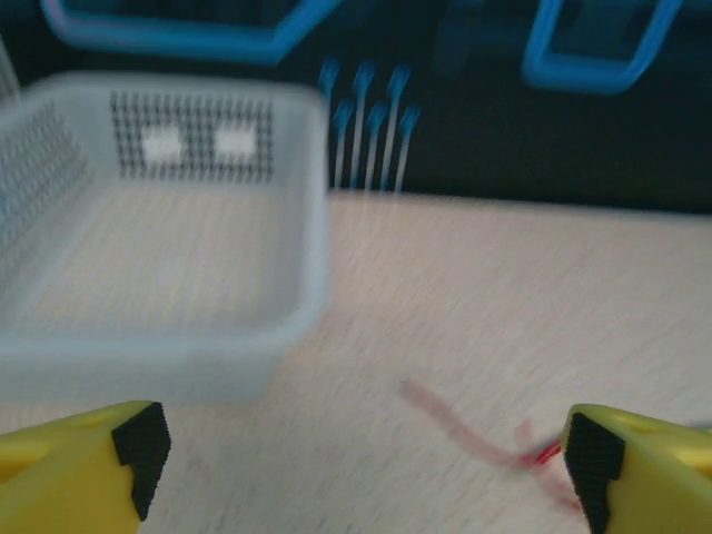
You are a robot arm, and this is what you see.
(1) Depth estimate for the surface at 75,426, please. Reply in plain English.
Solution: Looks like 3.1 inches.
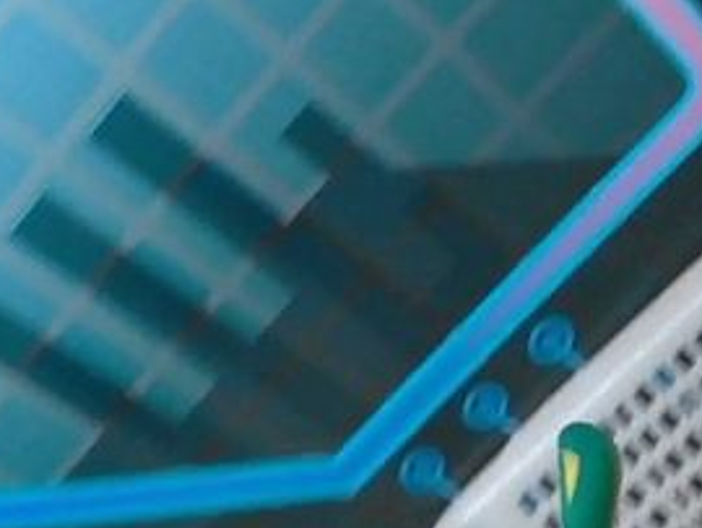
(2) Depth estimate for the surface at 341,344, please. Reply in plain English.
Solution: Looks like 14.9 inches.
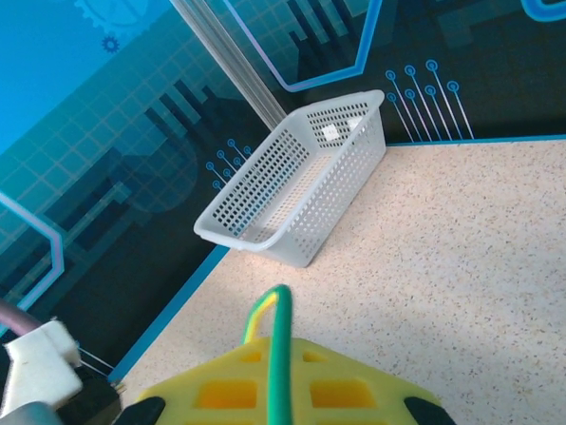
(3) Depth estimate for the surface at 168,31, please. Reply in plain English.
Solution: Looks like 29.0 inches.
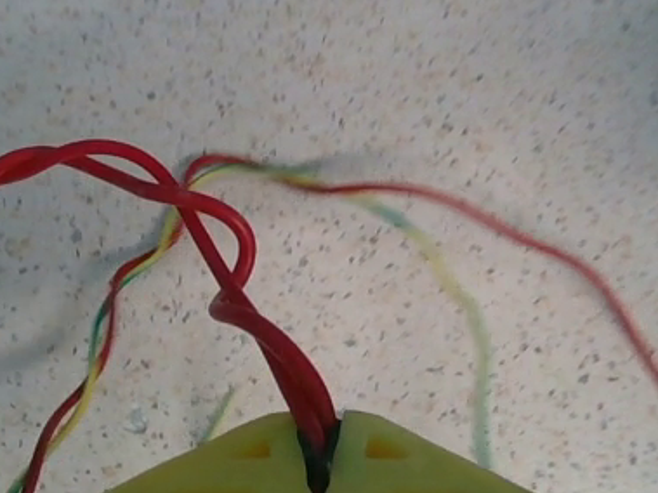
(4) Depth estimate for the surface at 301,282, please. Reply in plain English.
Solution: Looks like 10.2 inches.
